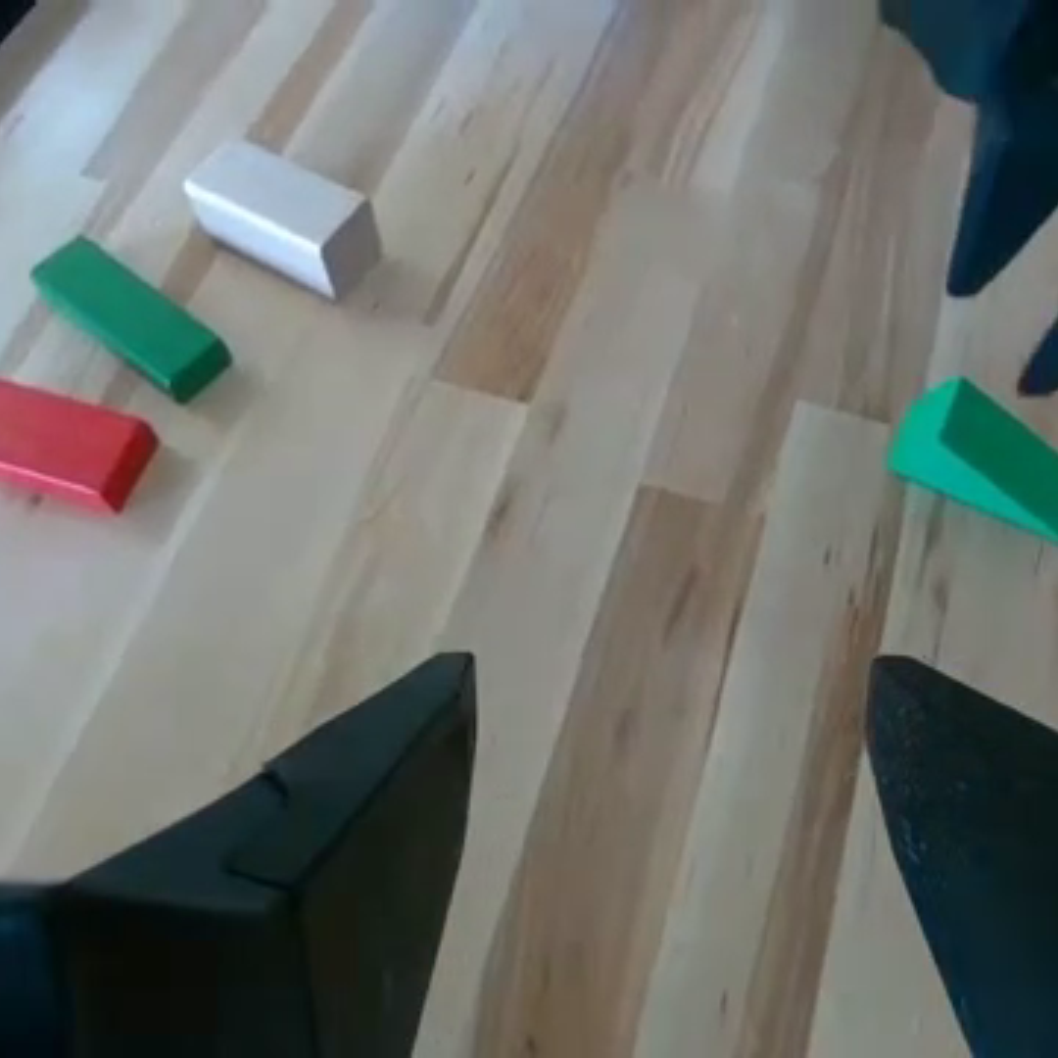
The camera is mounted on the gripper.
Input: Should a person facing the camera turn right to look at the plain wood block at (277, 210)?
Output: yes
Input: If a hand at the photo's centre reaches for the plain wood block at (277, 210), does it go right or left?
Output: left
